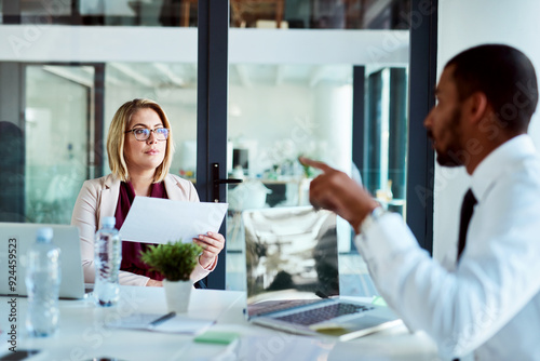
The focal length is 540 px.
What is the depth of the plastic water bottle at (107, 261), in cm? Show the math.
Edge pixels: (108, 216), (107, 306)
Actual size parallel to the image plane ~ 28.4 cm
Size in the image = sqrt((108 - 107)**2 + (306 - 216)**2) = 90 px
Depth = focal length * actual size / size in the image = 540 * 28.4 / 90 = 170.4 cm
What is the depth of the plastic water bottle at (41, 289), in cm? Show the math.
Edge pixels: (45, 227), (40, 337)
Actual size parallel to the image plane ~ 29.3 cm
Size in the image = sqrt((45 - 40)**2 + (337 - 227)**2) = 110 px
Depth = focal length * actual size / size in the image = 540 * 29.3 / 110 = 143.8 cm
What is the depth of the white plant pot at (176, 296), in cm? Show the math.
Edge pixels: (178, 280), (178, 313)
Actual size parallel to the image plane ~ 9.3 cm
Size in the image = 313 - 280 = 33 px
Depth = focal length * actual size / size in the image = 540 * 9.3 / 33 = 152.2 cm
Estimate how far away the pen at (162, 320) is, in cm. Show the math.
Edge pixels: (149, 325), (175, 312)
Actual size parallel to the image plane ~ 7.9 cm
Size in the image = sqrt((175 - 149)**2 + (325 - 312)**2) = 29 px
Depth = focal length * actual size / size in the image = 540 * 7.9 / 29 = 147.1 cm
